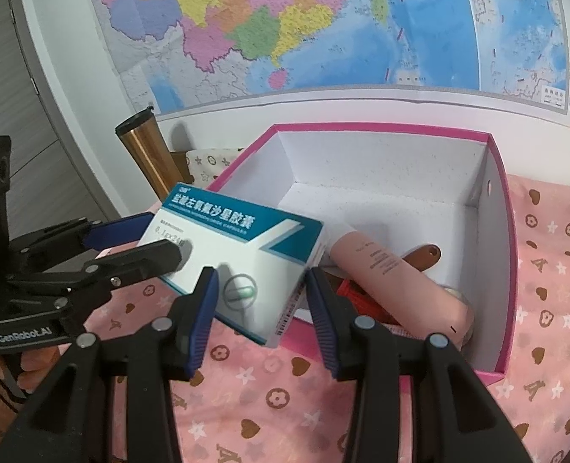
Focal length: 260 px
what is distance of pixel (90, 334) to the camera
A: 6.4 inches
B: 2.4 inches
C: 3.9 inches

B

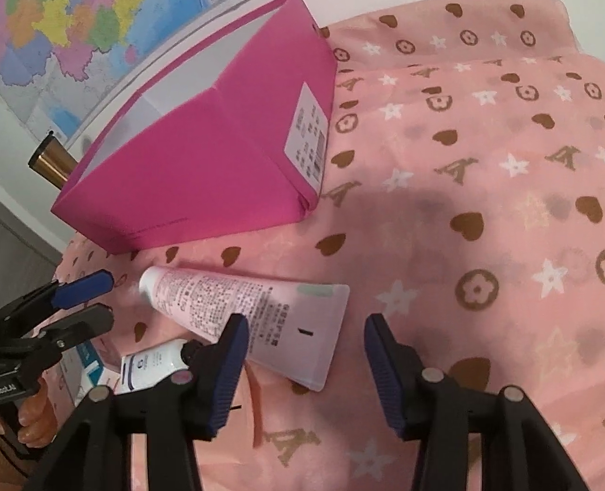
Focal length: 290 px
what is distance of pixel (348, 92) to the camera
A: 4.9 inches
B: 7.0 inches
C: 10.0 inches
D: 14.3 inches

C

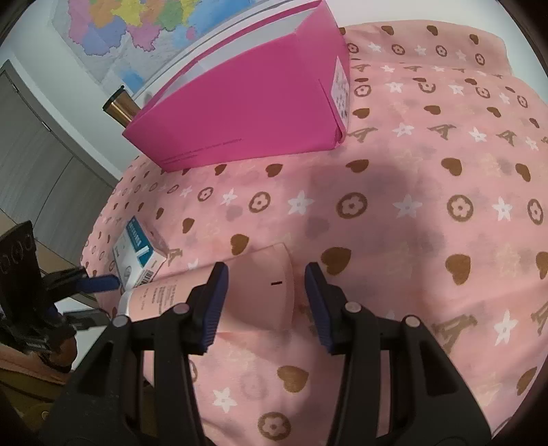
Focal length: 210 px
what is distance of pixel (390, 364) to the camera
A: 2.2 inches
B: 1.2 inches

A

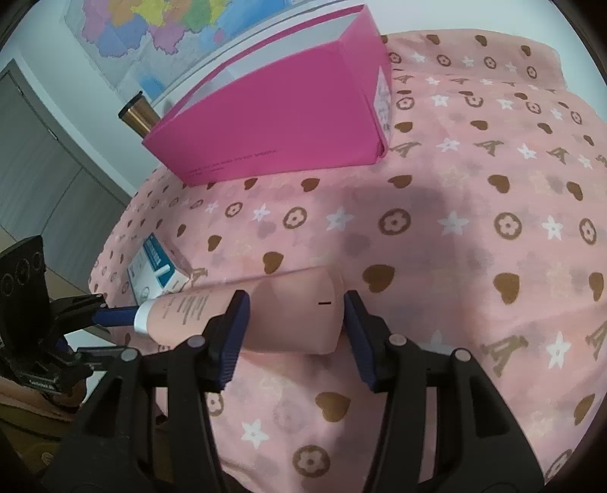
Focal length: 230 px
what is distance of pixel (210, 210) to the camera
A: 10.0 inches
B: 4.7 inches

A

